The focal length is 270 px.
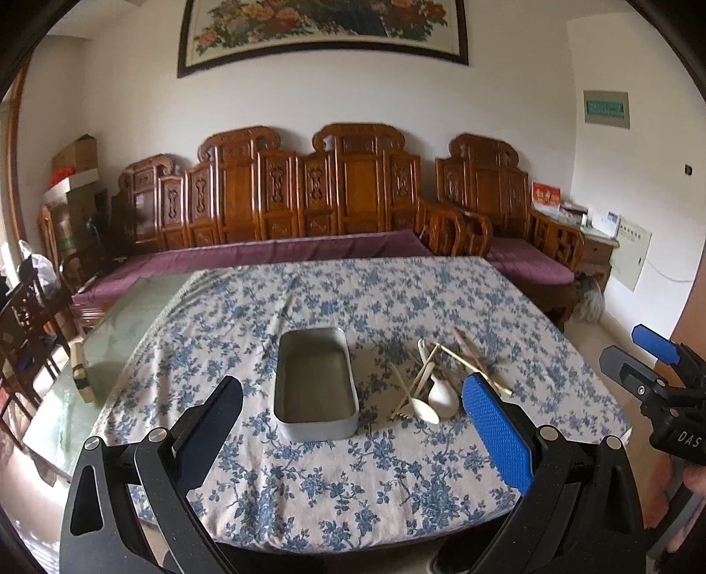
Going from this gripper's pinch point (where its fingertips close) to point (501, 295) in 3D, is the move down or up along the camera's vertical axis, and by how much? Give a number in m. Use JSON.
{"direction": "up", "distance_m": 0.051}

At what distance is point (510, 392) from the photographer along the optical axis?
416 mm

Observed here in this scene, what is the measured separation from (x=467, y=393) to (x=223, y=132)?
1.721 meters

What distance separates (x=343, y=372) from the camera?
0.479 meters

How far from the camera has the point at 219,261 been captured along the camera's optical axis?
1.214 meters

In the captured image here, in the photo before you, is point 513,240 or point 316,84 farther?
point 513,240

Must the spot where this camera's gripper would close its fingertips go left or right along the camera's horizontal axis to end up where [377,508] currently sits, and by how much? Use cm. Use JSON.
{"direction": "right", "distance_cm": 3.1}

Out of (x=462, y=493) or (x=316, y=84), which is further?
(x=316, y=84)

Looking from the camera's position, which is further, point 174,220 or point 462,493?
point 174,220

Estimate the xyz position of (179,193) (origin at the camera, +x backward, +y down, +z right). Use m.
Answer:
(-1.331, -0.662, -1.066)

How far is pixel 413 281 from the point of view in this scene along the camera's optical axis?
0.785 m

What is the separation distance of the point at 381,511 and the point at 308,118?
1.671 m

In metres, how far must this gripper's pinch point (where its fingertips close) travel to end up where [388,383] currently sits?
0.356

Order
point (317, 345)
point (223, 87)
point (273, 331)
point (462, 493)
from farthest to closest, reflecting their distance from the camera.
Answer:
point (223, 87) → point (273, 331) → point (317, 345) → point (462, 493)

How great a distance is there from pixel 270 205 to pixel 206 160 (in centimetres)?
51.7

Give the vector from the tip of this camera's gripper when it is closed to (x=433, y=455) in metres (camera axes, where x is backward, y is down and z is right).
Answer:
(-0.205, 0.189, 0.116)

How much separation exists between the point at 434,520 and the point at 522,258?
4.274 ft

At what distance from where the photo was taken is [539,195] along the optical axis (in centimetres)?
145.7

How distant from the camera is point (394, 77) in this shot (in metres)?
1.171

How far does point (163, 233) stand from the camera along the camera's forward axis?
1.384 m

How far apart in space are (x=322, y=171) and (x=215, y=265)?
0.763 m

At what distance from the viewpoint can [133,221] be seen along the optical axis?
1.343m

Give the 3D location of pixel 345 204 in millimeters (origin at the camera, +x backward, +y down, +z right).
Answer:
(-1443, -535, -42)

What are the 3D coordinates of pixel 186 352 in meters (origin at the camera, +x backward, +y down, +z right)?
(-0.513, 0.114, -0.368)

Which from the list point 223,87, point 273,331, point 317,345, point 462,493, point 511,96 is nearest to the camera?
point 462,493

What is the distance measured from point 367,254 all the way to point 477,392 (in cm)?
115.9

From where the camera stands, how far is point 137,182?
1251 millimetres
